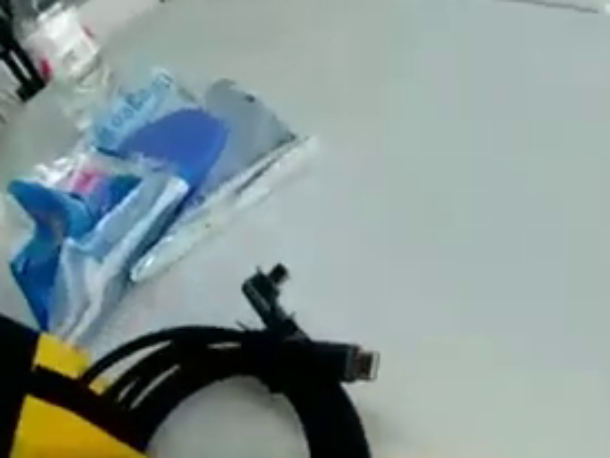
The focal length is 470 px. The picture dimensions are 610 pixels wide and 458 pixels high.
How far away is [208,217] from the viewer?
205 millimetres

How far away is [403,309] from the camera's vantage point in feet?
0.509

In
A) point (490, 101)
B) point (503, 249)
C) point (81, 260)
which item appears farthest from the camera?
point (490, 101)

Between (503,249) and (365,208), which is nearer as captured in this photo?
(503,249)

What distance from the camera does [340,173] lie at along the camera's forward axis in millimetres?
219

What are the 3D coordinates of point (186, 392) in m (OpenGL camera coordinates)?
(-0.043, -0.058, -0.158)

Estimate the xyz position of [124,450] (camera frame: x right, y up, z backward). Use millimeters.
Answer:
(-59, -70, -131)

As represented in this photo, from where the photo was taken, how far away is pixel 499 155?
0.190 m

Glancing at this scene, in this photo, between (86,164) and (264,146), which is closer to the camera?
(264,146)

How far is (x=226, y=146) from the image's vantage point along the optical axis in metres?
0.252

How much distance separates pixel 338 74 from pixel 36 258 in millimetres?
225

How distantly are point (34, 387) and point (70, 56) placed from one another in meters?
0.310

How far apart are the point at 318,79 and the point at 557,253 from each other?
0.199m

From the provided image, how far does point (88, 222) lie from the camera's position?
202 millimetres

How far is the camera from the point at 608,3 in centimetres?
25.9

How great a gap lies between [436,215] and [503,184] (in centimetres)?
3.2

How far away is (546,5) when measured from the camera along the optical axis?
0.281 meters

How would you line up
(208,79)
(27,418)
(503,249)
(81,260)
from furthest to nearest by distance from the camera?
(208,79), (81,260), (503,249), (27,418)

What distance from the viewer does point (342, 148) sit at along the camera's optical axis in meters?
0.232

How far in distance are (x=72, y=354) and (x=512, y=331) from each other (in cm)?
15.4

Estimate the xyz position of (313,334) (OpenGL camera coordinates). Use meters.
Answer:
(0.003, -0.037, -0.161)

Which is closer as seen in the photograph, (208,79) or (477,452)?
(477,452)

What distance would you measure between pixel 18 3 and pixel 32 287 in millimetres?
244
